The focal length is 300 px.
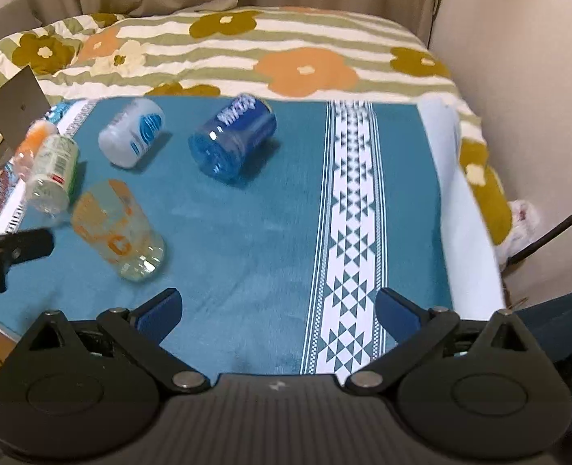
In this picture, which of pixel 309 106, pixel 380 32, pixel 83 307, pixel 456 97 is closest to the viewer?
pixel 83 307

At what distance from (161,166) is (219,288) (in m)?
0.173

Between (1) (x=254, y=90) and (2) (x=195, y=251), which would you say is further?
(1) (x=254, y=90)

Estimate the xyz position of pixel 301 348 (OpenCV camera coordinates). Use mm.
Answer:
(13, 96, 239)

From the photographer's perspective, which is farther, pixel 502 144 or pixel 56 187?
pixel 502 144

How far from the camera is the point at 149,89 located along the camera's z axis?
2.428 ft

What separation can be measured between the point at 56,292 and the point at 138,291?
10.6cm

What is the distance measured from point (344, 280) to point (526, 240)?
63.2cm

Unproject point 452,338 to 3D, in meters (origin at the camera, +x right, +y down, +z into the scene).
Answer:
(0.050, 0.032, 0.077)

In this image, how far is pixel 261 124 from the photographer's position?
1.007 ft

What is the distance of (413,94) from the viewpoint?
680 millimetres

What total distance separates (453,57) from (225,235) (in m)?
1.179

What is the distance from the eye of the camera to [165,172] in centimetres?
33.1

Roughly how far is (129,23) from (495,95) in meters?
1.441

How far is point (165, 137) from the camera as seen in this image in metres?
0.360

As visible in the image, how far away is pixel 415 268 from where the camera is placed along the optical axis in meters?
0.274

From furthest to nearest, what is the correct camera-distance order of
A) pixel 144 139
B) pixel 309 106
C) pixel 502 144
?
pixel 502 144 → pixel 309 106 → pixel 144 139

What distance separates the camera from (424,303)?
0.836ft

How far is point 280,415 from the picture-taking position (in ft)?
0.158

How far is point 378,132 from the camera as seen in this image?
0.370 meters

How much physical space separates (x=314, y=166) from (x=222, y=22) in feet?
3.044

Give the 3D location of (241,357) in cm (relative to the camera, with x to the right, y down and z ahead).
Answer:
(-3.6, 10.3, 23.3)

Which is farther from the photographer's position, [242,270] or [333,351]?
[242,270]
